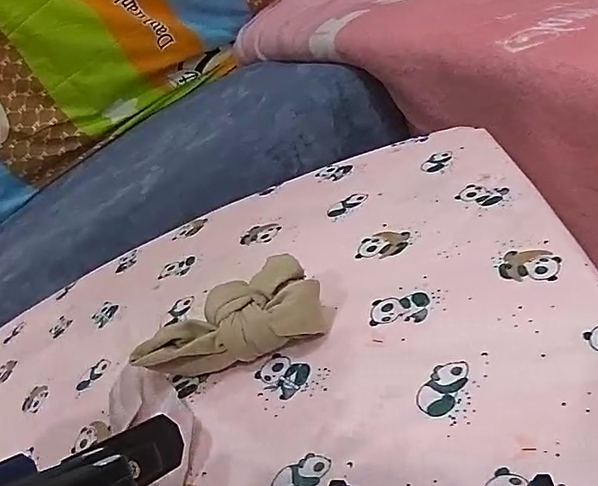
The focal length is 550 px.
Can you see whether the surface at (461, 468) or the surface at (529, 123) is farther from the camera?
=> The surface at (529, 123).
From this vantage point, how far off is the surface at (556, 418)?
=> 201 mm.
Need depth of the surface at (430, 55) from the camera.
=> 573 mm.
Give the 3D distance separating the surface at (381, 401) and the surface at (461, 468).
=> 56 mm.
Give me the depth of the surface at (300, 12).
=> 930 mm.
How far back from the lens is the surface at (381, 401)?
=> 250 mm.
Determine whether the surface at (460, 260) is positioned at a distance of less than 400 mm from the camera.
=> Yes.
Based on this photo, what's the distance between the surface at (300, 12) and the surface at (460, 260)?
=> 755 mm.
